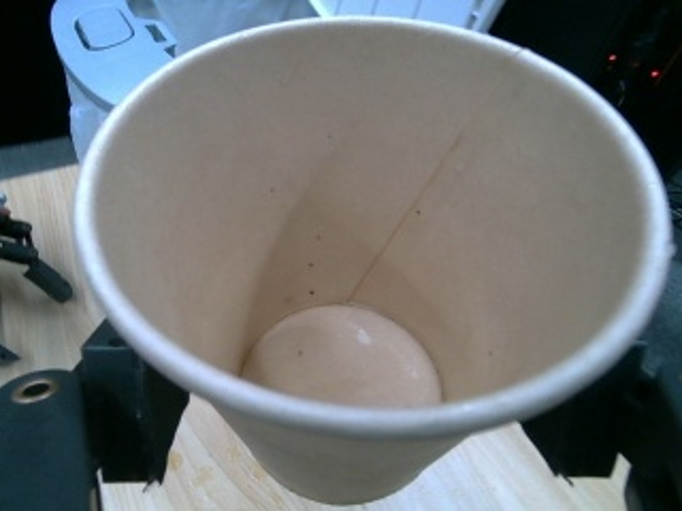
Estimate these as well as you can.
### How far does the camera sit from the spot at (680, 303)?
58.6in

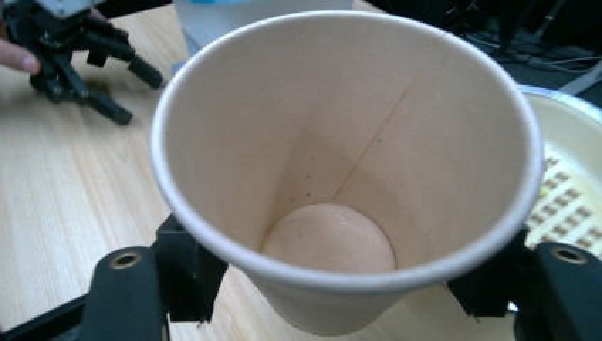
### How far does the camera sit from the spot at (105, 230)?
10.6in

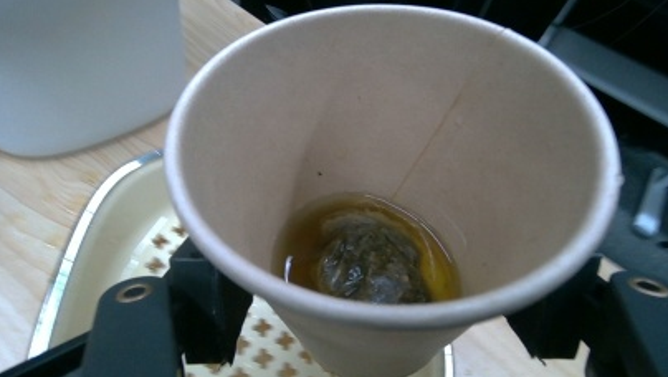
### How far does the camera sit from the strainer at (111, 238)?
5.9in

